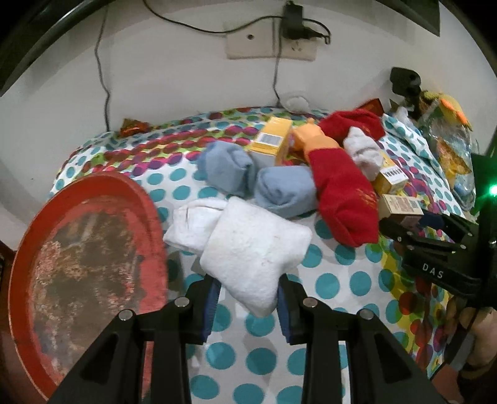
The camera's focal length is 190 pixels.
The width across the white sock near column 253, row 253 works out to 4.1 centimeters.
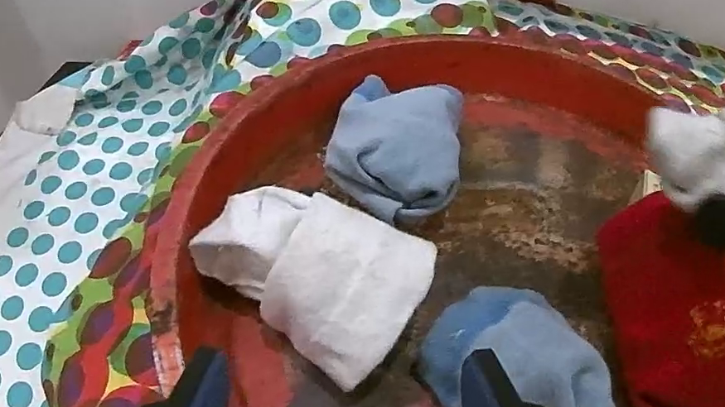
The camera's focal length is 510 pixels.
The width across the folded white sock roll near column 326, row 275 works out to 5.2 centimeters.
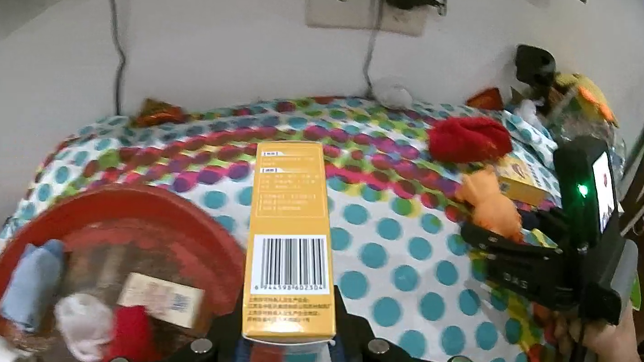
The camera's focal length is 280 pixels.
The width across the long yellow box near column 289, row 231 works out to 2.8 centimeters.
